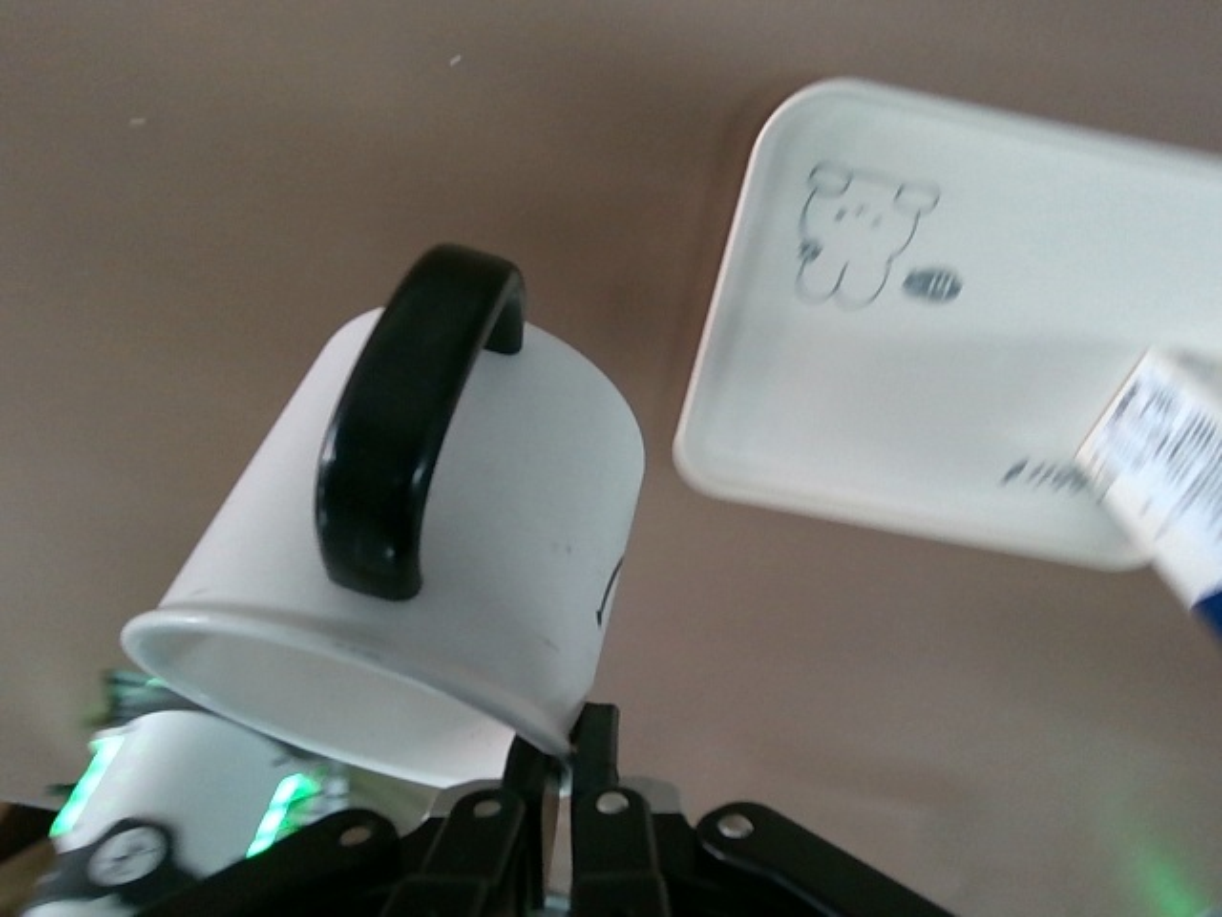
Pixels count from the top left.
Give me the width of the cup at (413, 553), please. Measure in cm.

8.0 centimetres

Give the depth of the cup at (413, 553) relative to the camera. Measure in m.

0.114 metres

